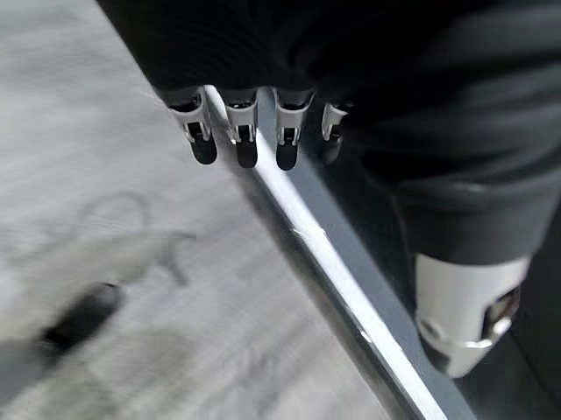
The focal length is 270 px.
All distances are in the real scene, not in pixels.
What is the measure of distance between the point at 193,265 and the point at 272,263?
0.169m

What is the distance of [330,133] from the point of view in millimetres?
147

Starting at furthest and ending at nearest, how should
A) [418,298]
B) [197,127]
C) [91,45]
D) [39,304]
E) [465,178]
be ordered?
[91,45] → [39,304] → [197,127] → [418,298] → [465,178]

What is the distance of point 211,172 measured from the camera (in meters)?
0.633

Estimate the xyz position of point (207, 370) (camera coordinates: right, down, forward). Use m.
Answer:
(-0.148, 0.274, 0.516)

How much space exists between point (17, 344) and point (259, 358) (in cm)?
40.2

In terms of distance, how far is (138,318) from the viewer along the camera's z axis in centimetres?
50.3

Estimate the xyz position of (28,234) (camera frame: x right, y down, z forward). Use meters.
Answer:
(-0.454, 0.016, 0.483)

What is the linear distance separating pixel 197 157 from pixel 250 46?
0.120 metres

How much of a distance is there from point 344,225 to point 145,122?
495 millimetres

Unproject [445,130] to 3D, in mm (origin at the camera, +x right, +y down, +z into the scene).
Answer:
(27, -16, 46)

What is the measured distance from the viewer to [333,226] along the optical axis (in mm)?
520

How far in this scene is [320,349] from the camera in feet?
1.971

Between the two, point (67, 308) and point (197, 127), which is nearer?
point (197, 127)

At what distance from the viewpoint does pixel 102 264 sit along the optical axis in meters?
0.507

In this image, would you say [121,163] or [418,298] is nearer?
[418,298]

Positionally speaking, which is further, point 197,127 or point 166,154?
point 166,154

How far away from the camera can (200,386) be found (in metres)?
0.505

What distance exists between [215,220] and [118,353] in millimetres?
297

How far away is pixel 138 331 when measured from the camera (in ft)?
1.630

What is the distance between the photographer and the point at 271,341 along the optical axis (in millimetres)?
570

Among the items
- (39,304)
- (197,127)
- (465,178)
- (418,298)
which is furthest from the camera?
(39,304)

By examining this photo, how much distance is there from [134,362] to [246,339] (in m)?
0.200
